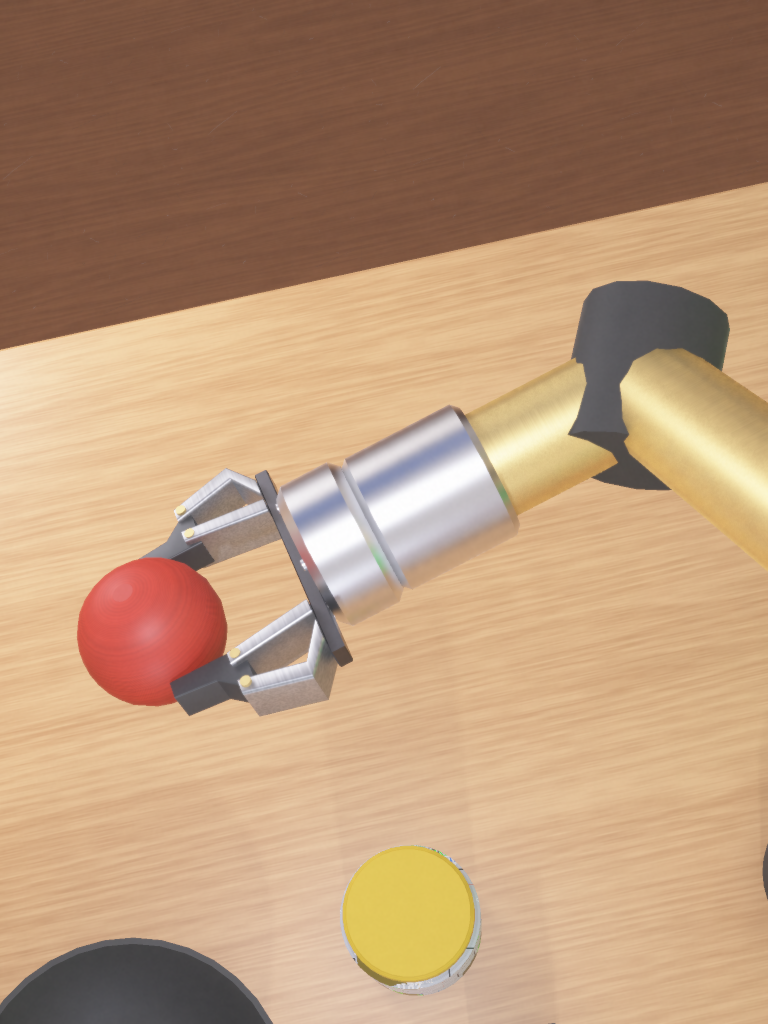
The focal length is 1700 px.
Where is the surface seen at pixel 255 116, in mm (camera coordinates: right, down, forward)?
(-157, -483, 2073)

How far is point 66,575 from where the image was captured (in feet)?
3.091

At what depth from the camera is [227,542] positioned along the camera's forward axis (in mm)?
715

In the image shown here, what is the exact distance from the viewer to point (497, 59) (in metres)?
2.078

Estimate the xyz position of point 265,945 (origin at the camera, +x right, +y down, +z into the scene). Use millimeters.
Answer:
(-61, 223, 872)

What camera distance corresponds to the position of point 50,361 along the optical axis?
38.74 inches

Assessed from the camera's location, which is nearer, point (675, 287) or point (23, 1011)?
point (675, 287)

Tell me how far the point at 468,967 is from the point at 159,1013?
0.158 meters

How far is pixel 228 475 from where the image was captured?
72.7 cm

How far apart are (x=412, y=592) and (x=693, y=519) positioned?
0.159 meters

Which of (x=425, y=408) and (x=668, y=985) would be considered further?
(x=425, y=408)

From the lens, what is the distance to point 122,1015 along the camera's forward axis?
858mm

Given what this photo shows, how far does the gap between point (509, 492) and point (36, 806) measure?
0.366m

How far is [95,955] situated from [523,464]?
0.348m

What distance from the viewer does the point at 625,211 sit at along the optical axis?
200.2 centimetres

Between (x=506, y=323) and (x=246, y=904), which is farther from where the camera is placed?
(x=506, y=323)

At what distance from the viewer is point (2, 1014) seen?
0.823 meters

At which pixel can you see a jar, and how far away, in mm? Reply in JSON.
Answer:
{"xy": [411, 920], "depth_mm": 779}
